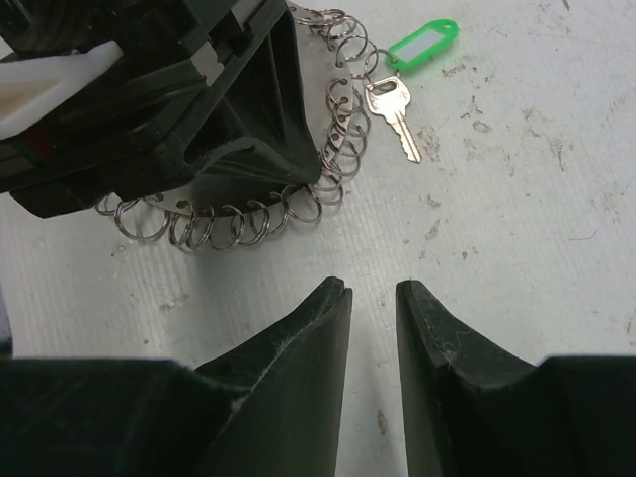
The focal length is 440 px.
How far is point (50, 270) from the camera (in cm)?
20.6
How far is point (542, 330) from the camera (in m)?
0.226
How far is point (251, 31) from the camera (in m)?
0.129
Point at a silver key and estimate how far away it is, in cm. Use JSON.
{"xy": [388, 96], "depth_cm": 24.9}
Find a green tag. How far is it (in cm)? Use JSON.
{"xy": [435, 35], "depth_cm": 25.8}
